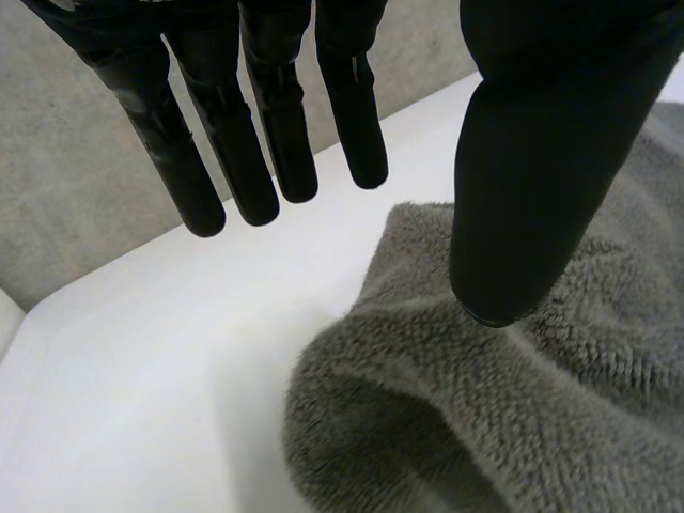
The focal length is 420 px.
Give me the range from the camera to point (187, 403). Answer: 29 cm
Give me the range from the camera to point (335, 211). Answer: 50 cm
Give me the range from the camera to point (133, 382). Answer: 34 cm
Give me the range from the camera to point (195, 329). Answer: 37 cm
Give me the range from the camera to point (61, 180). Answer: 58 cm
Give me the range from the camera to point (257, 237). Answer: 51 cm
